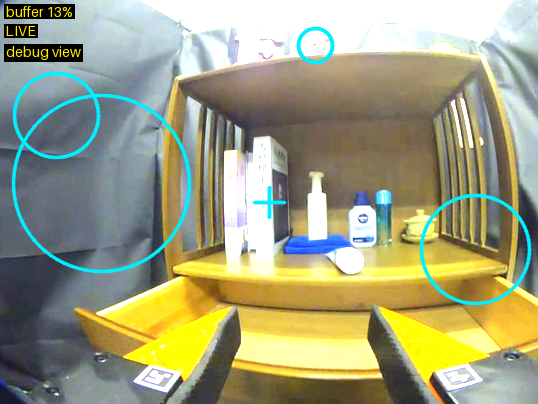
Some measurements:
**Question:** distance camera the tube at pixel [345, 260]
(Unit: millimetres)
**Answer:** roughly 346 millimeters

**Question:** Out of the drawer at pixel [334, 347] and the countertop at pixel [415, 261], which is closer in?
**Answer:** the drawer

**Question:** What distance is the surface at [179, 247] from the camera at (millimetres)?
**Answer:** roughly 454 millimeters

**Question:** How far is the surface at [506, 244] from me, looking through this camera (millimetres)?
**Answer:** roughly 269 millimeters

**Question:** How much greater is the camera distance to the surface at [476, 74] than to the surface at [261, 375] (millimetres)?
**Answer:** roughly 155 millimeters

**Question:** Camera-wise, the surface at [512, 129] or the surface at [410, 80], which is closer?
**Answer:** the surface at [410, 80]

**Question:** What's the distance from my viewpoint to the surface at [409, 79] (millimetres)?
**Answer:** roughly 412 millimeters

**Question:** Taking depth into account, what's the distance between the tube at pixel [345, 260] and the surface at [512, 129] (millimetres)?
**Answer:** roughly 1290 millimeters

